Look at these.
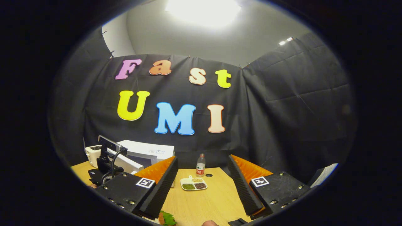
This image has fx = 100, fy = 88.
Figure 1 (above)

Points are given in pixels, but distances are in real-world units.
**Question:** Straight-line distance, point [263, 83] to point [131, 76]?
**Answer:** 133.6 centimeters

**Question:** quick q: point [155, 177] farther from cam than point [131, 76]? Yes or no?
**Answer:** no

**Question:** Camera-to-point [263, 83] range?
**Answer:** 83.6 centimeters

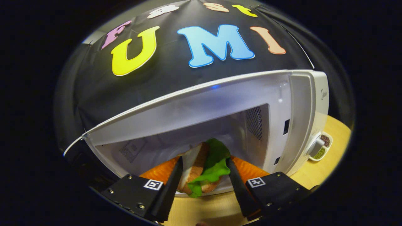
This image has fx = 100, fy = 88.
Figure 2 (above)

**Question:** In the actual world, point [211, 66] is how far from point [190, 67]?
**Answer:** 8.5 centimeters

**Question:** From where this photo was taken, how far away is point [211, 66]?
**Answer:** 36.7 centimeters

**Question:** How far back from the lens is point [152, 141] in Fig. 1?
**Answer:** 72.4 centimeters

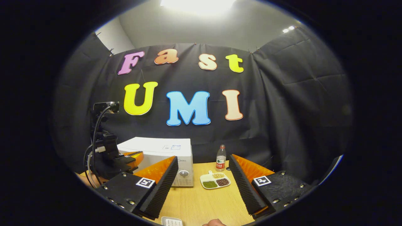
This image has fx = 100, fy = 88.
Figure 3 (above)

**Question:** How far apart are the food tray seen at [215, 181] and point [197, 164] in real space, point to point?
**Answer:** 25.1 centimeters

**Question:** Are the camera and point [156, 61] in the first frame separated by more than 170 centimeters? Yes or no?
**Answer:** no

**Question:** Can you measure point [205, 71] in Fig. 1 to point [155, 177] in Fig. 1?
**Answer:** 112.0 centimeters

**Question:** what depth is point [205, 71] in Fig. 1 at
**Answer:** 100.6 centimeters

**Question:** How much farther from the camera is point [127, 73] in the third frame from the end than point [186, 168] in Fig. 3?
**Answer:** 39.8 centimeters

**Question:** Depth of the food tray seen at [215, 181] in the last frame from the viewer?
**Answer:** 40.0 centimeters

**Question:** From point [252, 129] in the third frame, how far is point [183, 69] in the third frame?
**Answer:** 83.8 centimeters

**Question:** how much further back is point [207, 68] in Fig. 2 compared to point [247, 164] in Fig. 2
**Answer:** 26.7 centimeters

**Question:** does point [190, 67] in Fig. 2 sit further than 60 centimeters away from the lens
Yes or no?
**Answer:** no

